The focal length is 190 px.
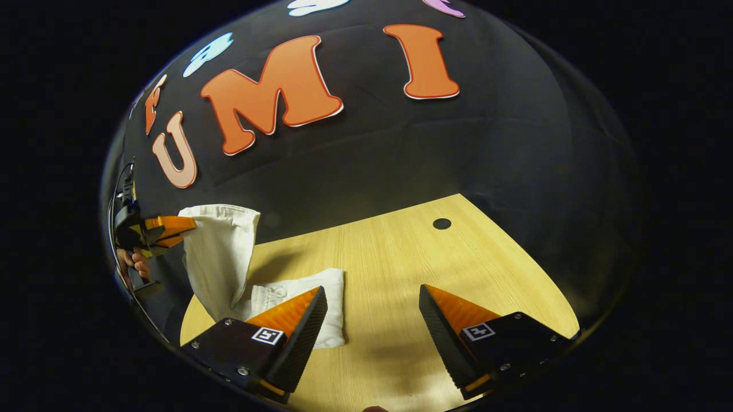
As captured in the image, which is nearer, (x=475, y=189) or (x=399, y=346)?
(x=399, y=346)

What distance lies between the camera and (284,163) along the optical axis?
1.548 feet

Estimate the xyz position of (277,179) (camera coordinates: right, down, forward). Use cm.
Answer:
(-27.6, -10.6, 50.6)

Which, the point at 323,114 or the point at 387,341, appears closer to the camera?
the point at 387,341

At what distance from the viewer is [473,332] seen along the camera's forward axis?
60 mm

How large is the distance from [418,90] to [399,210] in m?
0.455

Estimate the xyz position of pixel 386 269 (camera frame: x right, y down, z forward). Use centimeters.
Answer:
(4.5, 16.6, 42.9)

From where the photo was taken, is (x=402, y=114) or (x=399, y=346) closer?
(x=399, y=346)

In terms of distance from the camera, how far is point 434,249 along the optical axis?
44.0cm

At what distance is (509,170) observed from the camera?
46.1 centimetres

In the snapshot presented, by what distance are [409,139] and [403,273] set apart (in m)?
0.399

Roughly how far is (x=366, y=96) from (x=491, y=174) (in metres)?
0.504

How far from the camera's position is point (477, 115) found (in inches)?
16.23

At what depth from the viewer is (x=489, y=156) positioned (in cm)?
51.2

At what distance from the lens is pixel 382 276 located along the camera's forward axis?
41.3 cm

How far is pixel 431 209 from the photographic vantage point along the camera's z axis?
0.602 m

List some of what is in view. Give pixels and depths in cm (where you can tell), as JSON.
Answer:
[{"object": "black booth wall", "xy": [401, 148], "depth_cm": 48.5}, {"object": "table", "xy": [458, 269], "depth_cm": 36.0}, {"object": "trousers", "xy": [220, 257]}]

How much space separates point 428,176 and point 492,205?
0.284 meters
